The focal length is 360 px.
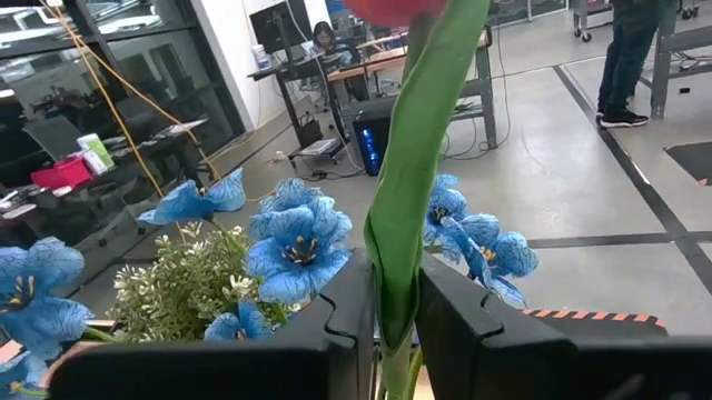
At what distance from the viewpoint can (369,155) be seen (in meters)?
2.960

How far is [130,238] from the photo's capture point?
124.64 inches

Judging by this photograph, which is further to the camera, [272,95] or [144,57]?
[272,95]

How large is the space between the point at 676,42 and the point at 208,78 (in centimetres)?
499.3

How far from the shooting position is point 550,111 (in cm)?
320.8

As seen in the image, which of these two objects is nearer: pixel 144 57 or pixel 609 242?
pixel 609 242

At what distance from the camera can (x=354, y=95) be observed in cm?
324.4

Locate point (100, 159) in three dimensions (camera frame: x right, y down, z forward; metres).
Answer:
(-1.598, -0.251, 2.170)

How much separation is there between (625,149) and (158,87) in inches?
186.92

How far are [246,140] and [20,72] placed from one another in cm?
238.5

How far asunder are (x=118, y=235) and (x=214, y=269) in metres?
3.629

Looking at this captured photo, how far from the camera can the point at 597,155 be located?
236.8cm

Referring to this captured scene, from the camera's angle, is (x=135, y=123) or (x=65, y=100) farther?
(x=65, y=100)

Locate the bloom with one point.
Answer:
(401,9)

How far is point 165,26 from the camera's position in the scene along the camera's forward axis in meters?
4.451

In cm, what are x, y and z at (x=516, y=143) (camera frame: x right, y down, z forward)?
(121.4, -45.0, 284.5)

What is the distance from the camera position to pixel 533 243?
180.5 cm

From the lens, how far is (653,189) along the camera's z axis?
1909mm
